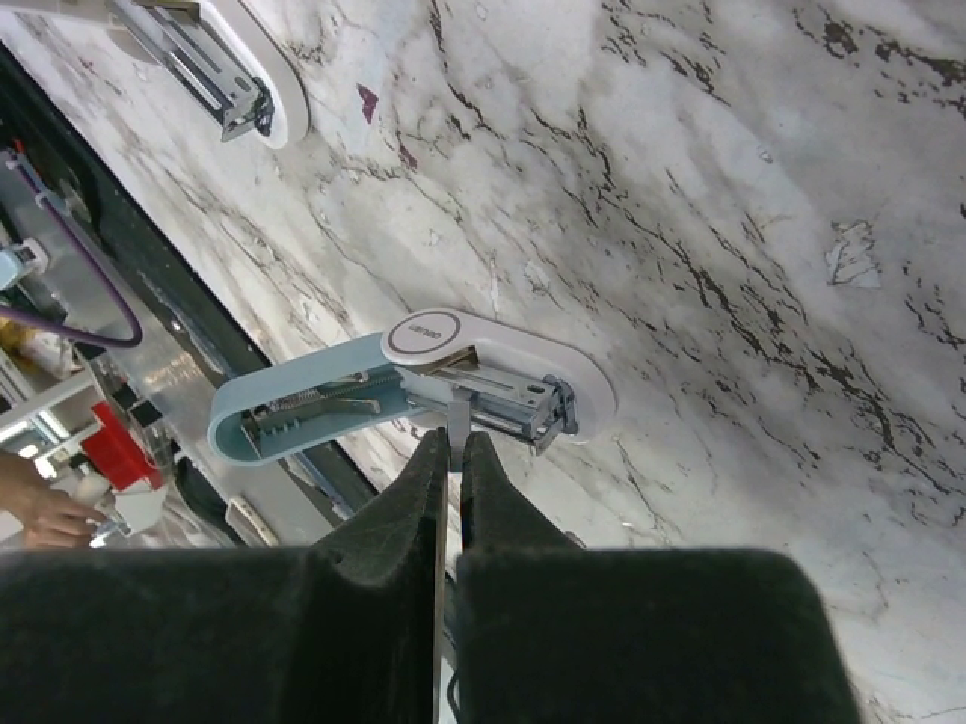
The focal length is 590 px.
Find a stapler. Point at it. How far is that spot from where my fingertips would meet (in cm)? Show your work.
Where the fingertips would meet: pixel (464, 444), depth ≈ 14.9 cm
Stapler: pixel (529, 388), depth ≈ 15.1 cm
Forward = object depth - fingertip depth = 15.1 - 14.9 = 0.2 cm
Right of the fingertips ≈ 1.6 cm
Down from the fingertips ≈ -1.4 cm
Total distance = √(forward² + right² + down²) = √(0.2² + 1.6² + (-1.4)²) = 2.1 cm
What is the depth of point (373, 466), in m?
0.310
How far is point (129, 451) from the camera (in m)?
1.002
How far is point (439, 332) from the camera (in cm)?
16.6
